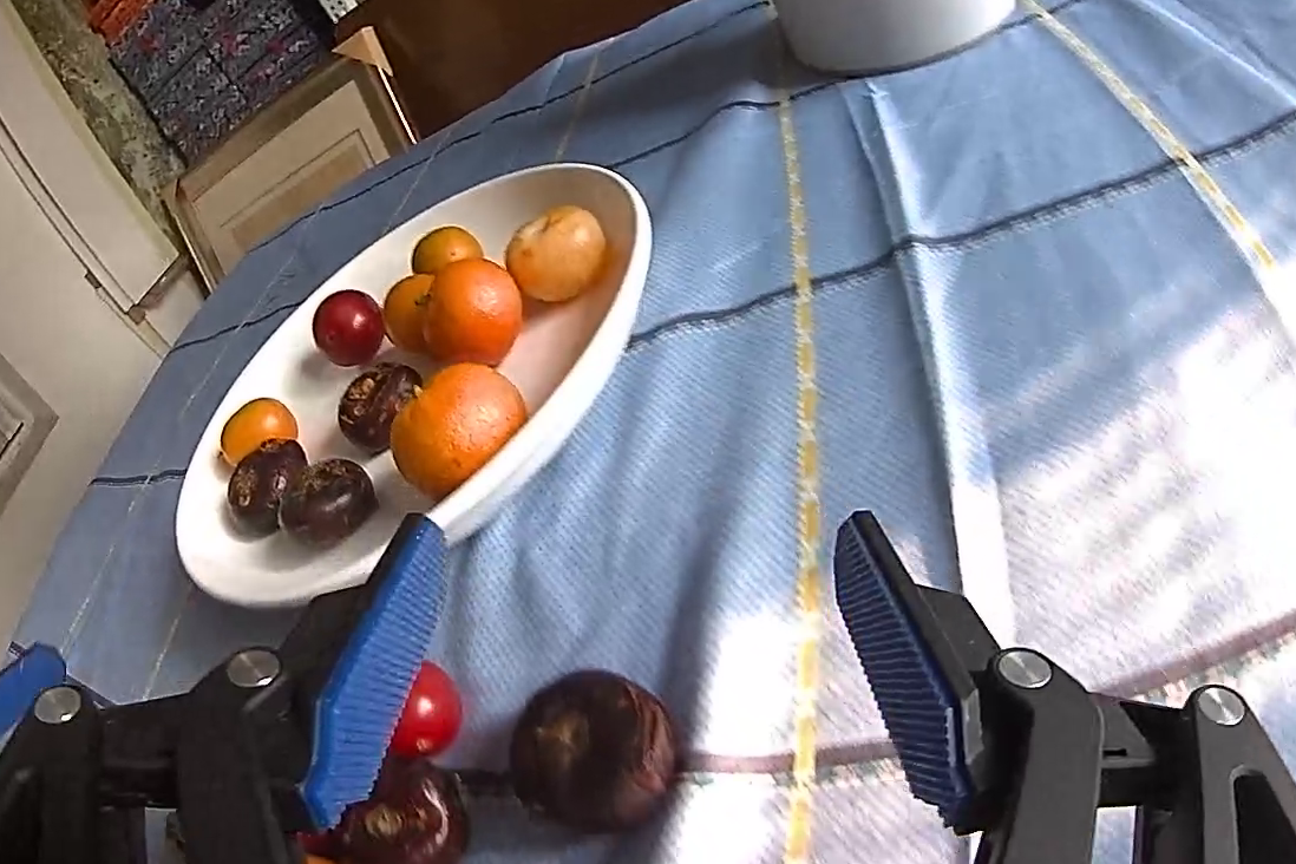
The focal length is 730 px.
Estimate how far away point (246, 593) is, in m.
0.213
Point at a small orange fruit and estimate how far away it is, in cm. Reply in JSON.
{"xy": [464, 417], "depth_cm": 21.5}
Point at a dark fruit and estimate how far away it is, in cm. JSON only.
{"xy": [595, 746], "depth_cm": 14.4}
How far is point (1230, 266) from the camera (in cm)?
16.3
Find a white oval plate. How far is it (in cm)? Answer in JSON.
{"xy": [556, 336], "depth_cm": 29.3}
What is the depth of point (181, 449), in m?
0.435
